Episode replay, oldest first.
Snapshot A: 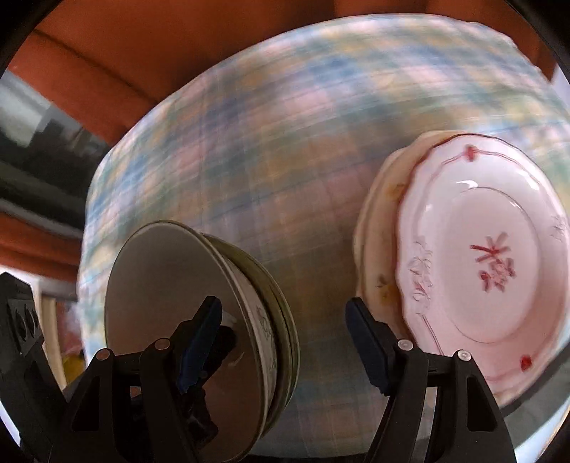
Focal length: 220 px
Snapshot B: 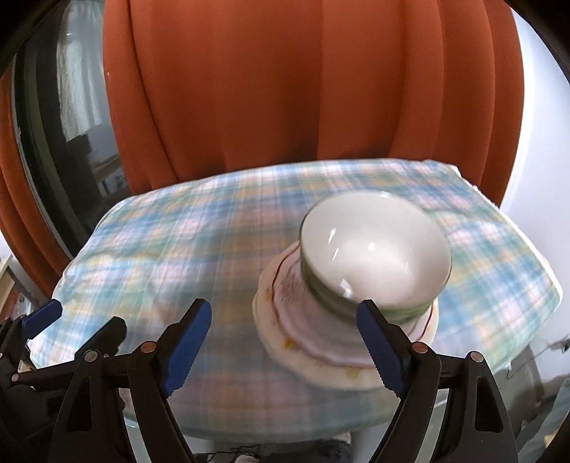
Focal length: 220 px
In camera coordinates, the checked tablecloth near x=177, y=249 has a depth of 36.2cm.
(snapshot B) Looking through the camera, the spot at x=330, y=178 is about 52.2cm away.
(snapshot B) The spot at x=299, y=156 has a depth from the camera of 58.4cm.
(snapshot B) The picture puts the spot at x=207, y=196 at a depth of 50.4cm.
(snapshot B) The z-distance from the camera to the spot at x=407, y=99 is 44.4cm.
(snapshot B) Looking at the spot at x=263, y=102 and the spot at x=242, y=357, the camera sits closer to the spot at x=242, y=357.
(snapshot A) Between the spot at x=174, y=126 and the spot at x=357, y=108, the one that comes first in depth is the spot at x=357, y=108.
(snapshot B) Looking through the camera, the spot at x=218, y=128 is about 50.4cm away.
